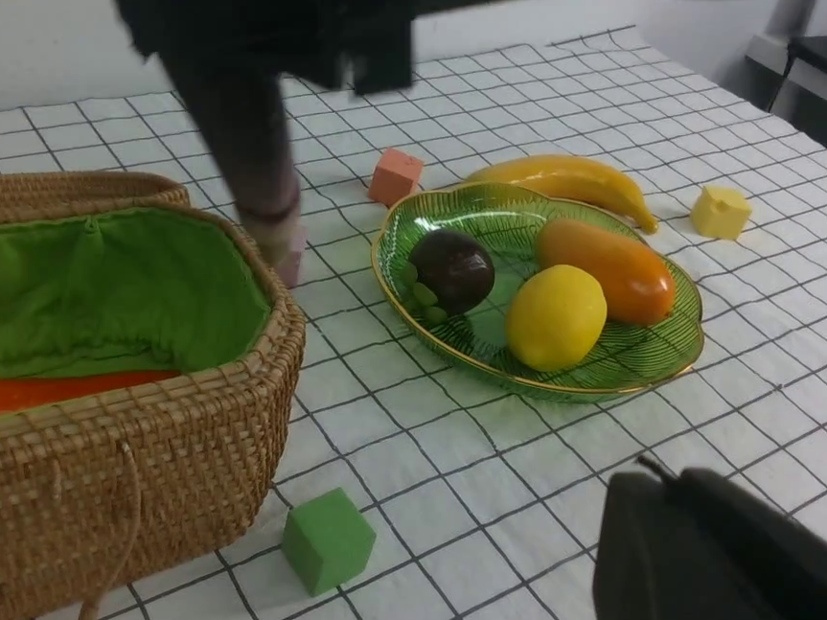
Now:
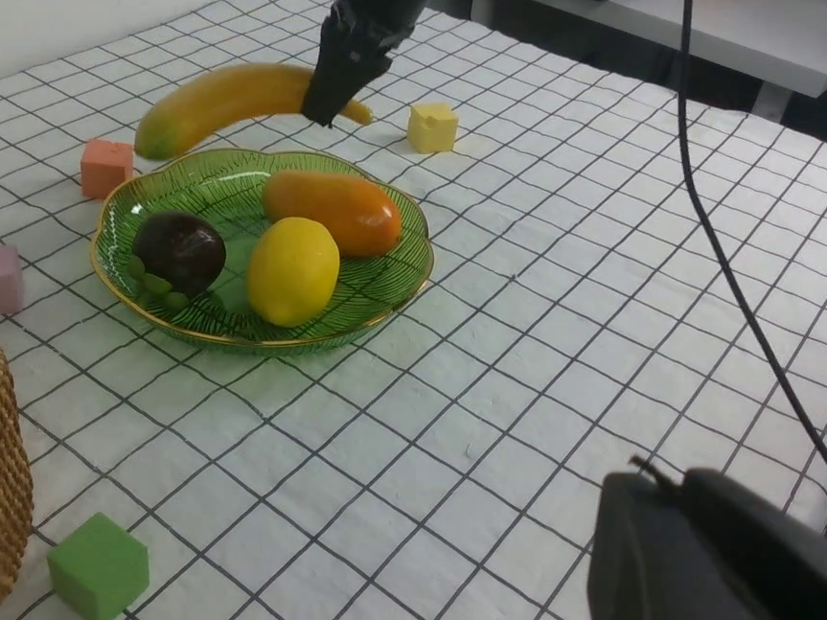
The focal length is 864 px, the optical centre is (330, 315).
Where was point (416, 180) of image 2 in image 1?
[692, 261]
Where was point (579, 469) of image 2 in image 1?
hidden
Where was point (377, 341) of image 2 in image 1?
[622, 410]
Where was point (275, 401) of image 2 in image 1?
[510, 438]
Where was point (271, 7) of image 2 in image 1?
[573, 60]
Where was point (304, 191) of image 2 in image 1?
[584, 244]
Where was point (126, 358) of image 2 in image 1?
[379, 355]
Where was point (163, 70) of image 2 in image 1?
[459, 99]
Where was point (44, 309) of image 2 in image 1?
[315, 290]
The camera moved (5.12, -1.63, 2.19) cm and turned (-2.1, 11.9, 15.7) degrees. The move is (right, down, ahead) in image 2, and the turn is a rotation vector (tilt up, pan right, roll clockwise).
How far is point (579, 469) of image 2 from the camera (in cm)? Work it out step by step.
Same point in image 1: hidden, so can't triangulate
Depth ≈ 55.3 cm
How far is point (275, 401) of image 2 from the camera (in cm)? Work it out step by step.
Same point in image 1: (510, 438)
Lens distortion: small
Without the rotation = (510, 438) rotated by (2.1, -11.9, -15.7) degrees = (351, 376)
Disparity in x = 351 − 275 = 76 px
Pixels from centre = 351 − 330 = 21 px
Depth = (focal length × move right − pixels from centre × move ahead) / disparity = (864 × 5.12 − 21 × 2.19) / 76 = (4423.68 − 45.99) / 76 = 4377.69 / 76 = 57.6 cm
